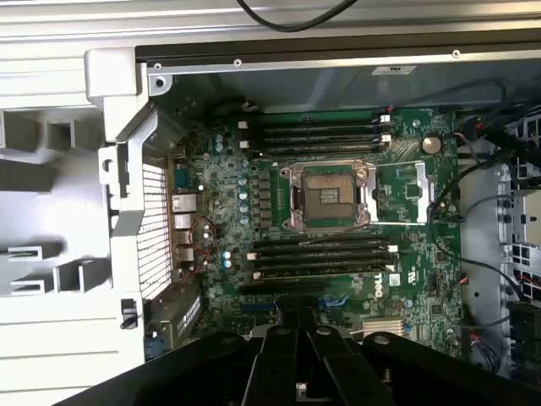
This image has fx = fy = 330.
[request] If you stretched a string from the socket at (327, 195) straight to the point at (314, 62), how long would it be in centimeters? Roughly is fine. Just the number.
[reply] 17
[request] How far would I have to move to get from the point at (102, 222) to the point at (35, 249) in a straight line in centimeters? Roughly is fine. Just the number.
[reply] 7
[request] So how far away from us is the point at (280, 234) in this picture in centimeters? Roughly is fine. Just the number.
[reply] 36
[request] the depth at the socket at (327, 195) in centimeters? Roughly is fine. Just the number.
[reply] 36
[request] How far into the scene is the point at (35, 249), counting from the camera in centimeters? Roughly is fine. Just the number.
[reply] 35
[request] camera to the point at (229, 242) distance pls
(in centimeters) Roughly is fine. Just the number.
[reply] 36
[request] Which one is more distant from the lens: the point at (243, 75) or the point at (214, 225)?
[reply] point at (214, 225)
